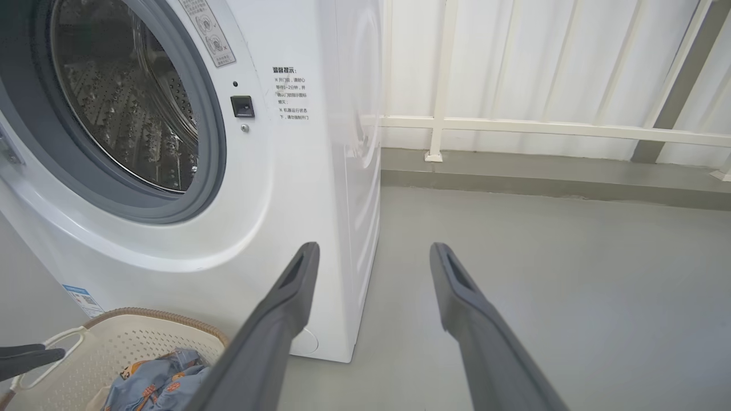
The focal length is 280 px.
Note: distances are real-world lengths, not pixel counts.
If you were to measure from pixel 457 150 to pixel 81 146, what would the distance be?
1.164 meters

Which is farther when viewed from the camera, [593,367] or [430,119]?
[430,119]

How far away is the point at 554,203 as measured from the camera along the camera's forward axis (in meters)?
0.981

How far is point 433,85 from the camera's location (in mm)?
1017

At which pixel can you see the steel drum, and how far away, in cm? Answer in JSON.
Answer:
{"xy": [125, 103], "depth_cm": 51.7}

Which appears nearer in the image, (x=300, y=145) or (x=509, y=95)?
(x=300, y=145)

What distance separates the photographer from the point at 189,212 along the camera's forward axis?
37.1 centimetres

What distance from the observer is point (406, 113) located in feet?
3.563

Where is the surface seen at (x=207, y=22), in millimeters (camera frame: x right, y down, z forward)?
(-139, -159, 246)

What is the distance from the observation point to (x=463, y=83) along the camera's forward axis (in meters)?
1.018

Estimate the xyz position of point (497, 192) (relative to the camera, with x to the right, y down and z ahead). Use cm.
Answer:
(49.8, -3.6, 105.0)

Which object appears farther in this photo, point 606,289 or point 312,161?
point 606,289

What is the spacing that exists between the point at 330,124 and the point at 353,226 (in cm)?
18.1

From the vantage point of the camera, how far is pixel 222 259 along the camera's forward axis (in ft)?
1.286

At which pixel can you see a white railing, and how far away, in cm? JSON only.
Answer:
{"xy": [542, 125], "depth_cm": 98.8}

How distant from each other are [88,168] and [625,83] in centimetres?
143.2

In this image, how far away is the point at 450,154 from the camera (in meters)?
1.196

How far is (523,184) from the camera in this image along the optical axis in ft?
3.354

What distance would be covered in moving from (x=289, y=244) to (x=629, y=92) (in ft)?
4.047
